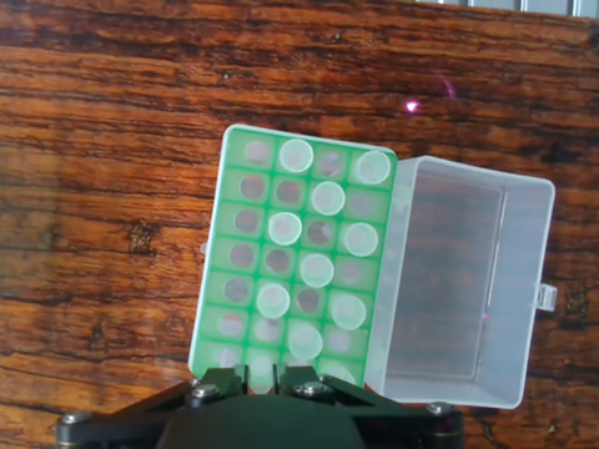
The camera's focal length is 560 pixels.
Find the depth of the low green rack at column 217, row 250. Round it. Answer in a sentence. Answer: In this image, the depth of the low green rack at column 217, row 250 is roughly 11 inches.
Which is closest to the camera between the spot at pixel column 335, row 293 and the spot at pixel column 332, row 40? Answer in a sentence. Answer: In the depth comparison of the spot at pixel column 335, row 293 and the spot at pixel column 332, row 40, the closer one is the spot at pixel column 335, row 293.
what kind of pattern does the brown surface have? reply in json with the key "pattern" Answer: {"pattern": "wood grain"}
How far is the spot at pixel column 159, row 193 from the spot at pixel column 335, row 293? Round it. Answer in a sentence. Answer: A string stretched from the spot at pixel column 159, row 193 to the spot at pixel column 335, row 293 would measure 7 inches.
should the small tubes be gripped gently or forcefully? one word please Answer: gently
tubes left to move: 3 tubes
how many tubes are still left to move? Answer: there are 3 tubes left to move.
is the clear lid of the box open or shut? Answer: the clear lid is open.
